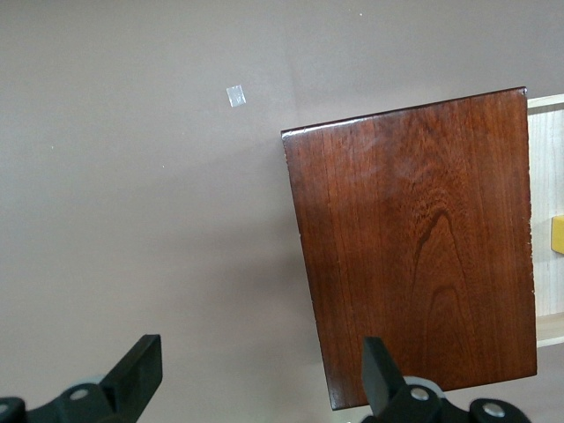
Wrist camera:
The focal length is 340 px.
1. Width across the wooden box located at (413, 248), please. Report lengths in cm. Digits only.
25.1
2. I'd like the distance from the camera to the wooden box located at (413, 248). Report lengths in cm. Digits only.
37.7
